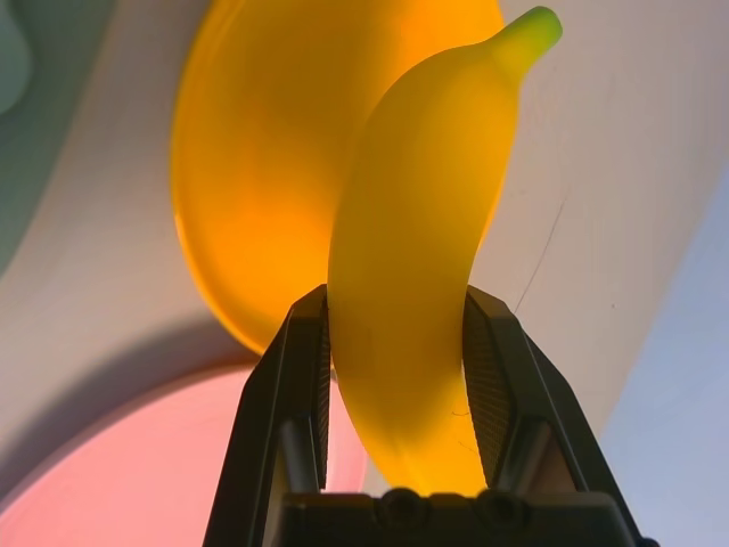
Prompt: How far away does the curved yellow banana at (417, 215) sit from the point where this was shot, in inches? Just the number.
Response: 4.1

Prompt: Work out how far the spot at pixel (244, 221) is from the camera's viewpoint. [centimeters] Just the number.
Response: 17.2

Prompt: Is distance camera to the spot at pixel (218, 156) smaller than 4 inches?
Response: Nope

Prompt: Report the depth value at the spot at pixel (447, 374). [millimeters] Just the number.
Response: 117

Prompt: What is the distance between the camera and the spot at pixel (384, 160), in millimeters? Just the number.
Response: 101

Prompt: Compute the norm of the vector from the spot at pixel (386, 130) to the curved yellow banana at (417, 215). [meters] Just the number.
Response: 0.020

